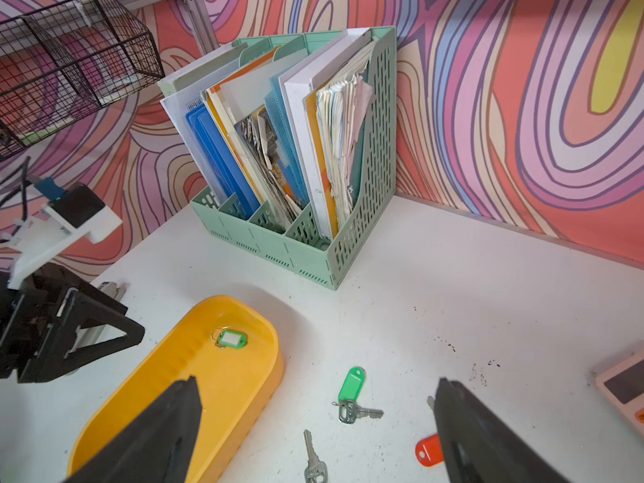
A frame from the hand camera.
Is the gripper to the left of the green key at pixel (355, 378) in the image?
yes
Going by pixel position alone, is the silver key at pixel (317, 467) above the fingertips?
No.
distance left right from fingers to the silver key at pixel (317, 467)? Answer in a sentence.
The left-right offset of the silver key at pixel (317, 467) with respect to the end effector is 0.006 meters to the left.
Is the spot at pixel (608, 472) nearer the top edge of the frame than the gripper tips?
No.
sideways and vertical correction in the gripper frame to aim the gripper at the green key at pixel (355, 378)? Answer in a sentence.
In the gripper frame, pointing the fingers straight at the green key at pixel (355, 378) calls for a shift of 0.042 meters to the right and 0.227 meters down.
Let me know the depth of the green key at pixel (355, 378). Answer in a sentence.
From the lens, the green key at pixel (355, 378) is about 0.364 meters away.
